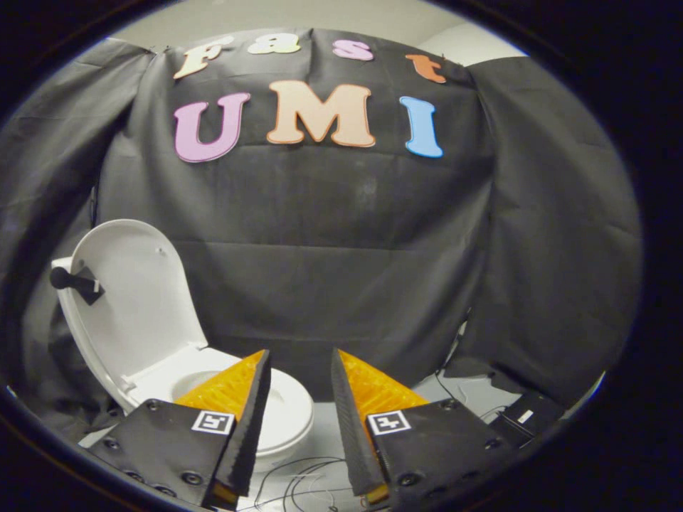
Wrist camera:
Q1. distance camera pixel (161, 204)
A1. 600 mm

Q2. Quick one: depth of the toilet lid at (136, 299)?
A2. 367 mm

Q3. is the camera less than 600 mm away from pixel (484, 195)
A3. No

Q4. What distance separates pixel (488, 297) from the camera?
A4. 804 mm

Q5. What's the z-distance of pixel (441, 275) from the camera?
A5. 805 mm

